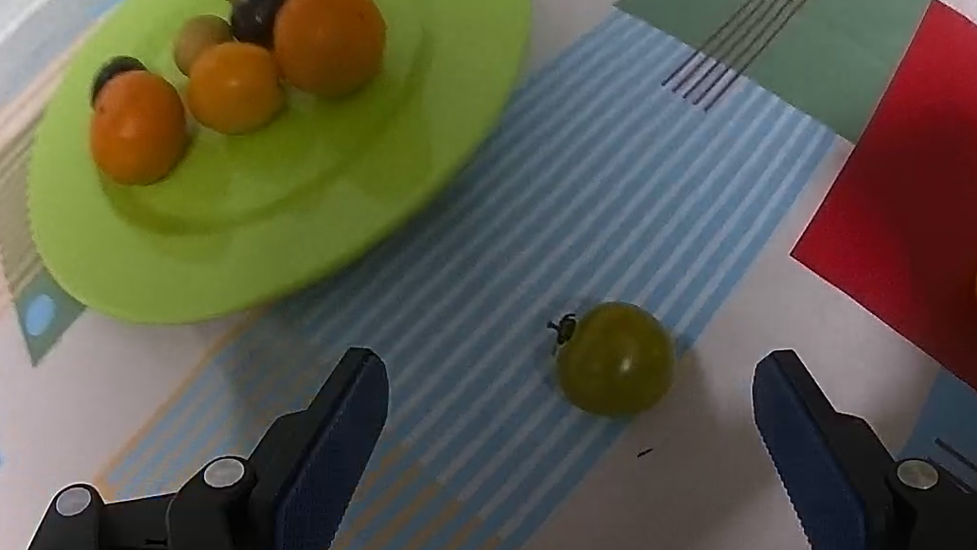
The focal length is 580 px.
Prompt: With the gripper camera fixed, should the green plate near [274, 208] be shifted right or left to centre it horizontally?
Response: right

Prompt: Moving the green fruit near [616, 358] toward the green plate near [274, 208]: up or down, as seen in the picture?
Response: up

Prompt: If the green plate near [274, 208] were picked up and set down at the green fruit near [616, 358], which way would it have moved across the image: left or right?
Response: right

